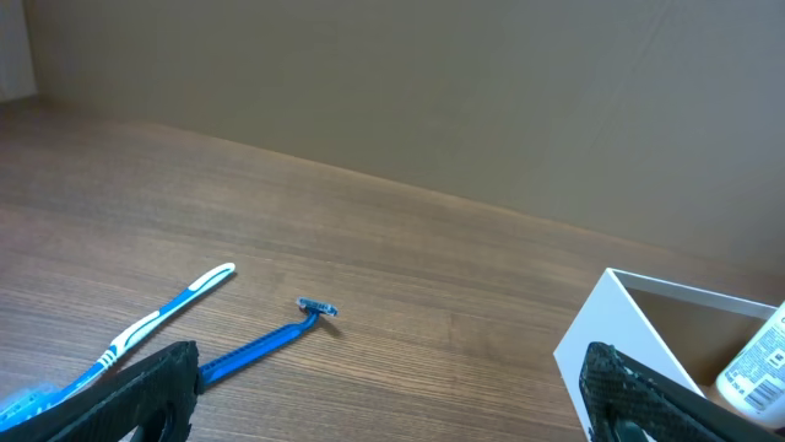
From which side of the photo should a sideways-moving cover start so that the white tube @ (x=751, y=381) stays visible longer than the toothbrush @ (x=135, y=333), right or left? Left.
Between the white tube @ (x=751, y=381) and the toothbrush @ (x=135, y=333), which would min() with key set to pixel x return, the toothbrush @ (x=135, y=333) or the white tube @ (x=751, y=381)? The toothbrush.
